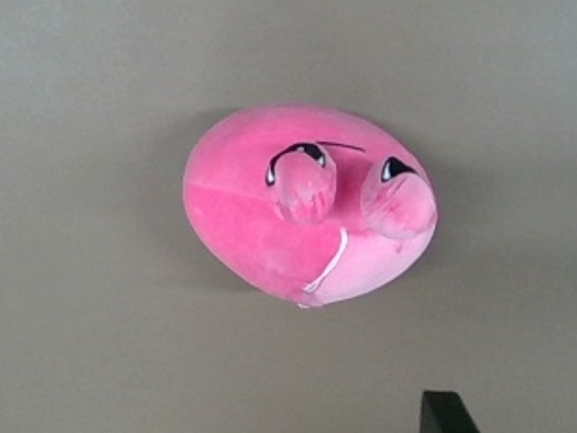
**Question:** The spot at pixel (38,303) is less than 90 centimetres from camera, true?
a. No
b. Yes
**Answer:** b

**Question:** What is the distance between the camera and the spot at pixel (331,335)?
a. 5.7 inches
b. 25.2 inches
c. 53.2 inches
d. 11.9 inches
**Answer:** b

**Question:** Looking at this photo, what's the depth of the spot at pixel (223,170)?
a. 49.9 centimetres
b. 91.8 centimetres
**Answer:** a

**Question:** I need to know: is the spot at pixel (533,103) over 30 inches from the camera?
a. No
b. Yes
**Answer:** a

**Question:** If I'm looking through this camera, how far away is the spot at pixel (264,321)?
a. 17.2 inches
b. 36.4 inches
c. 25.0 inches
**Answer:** c

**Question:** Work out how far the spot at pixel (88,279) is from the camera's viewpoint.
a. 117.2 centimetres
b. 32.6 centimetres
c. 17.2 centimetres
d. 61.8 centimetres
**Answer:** d

